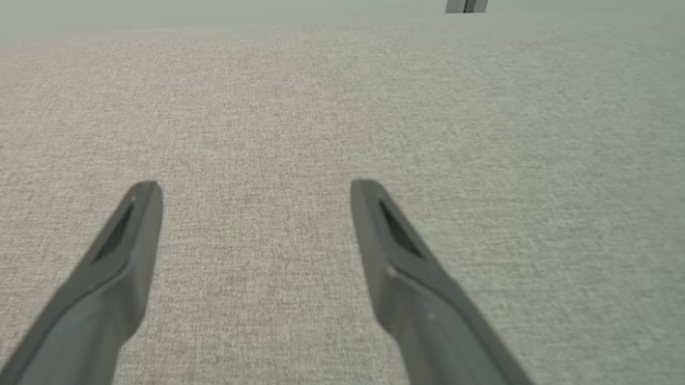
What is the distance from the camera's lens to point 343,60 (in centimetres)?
34.1

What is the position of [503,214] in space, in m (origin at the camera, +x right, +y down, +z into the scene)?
(0.071, 0.009, 0.226)

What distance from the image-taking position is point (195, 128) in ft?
0.870

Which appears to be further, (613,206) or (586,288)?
(613,206)

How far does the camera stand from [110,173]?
23.3cm

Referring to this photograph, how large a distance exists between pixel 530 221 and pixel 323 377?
117mm

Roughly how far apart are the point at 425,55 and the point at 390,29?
6.2 centimetres

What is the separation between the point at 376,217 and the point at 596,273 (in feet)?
0.484

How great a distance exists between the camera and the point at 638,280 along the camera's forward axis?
0.205 meters

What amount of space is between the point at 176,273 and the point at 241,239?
0.103 feet

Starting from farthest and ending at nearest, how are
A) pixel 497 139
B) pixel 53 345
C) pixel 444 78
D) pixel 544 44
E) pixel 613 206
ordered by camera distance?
1. pixel 544 44
2. pixel 444 78
3. pixel 497 139
4. pixel 613 206
5. pixel 53 345

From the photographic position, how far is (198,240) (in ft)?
0.670

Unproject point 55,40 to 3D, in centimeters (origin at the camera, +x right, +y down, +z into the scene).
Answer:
(-26.1, -13.9, 38.9)

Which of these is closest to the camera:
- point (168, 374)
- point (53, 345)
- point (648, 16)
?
point (53, 345)

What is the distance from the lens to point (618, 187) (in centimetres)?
24.3

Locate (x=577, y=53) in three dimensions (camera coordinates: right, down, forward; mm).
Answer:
(167, -101, 359)

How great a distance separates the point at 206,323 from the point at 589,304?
0.145 m

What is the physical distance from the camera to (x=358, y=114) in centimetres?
28.3

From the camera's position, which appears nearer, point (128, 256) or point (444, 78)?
point (128, 256)

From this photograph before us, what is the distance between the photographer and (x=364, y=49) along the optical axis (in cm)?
36.0

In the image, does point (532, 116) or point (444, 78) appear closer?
point (532, 116)

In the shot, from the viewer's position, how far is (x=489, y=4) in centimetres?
74.7

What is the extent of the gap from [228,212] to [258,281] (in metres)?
0.041
